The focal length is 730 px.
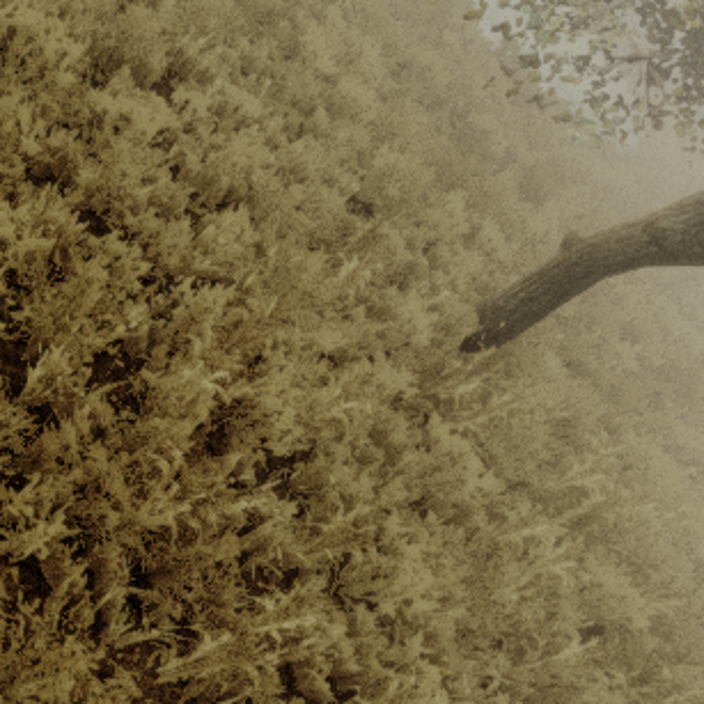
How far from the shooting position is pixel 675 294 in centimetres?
1242

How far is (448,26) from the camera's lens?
1151 centimetres

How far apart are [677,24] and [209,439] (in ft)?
24.2

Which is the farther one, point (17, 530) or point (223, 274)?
point (223, 274)

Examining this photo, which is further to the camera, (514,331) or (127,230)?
(514,331)

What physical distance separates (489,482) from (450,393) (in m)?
0.69

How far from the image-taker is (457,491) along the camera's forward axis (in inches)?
219

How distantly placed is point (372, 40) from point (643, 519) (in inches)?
218

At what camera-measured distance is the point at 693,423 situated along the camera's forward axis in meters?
10.3

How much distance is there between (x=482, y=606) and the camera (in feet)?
16.8

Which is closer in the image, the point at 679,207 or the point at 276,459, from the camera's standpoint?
the point at 276,459

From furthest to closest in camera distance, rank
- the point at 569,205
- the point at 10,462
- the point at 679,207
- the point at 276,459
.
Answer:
the point at 569,205
the point at 679,207
the point at 276,459
the point at 10,462

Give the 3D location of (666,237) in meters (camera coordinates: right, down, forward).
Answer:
(2.26, -0.87, 5.80)

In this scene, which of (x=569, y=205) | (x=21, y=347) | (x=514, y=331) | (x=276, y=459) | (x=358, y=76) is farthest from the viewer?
(x=569, y=205)

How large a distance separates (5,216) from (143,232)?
45.8 inches

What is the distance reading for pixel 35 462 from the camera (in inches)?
136

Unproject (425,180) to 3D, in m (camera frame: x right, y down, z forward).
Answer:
(0.66, -1.65, 7.05)

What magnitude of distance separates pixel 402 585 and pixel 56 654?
2255 millimetres

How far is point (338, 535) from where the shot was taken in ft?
13.6

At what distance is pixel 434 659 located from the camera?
187 inches

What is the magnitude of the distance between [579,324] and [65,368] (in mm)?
6704

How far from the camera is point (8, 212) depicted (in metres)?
3.68

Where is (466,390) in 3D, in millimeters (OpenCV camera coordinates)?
(806, 268, 5673)
